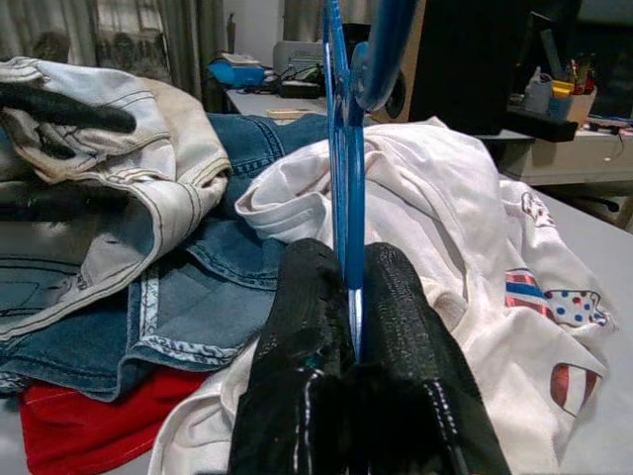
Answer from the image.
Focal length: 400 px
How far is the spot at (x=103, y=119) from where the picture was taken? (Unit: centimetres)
26.0
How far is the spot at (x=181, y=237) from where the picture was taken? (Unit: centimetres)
23.3
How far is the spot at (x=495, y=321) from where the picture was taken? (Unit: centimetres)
24.2
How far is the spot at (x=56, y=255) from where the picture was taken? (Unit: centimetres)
28.2
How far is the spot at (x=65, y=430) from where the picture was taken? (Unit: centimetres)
19.6
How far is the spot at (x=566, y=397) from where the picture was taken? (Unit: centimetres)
23.8
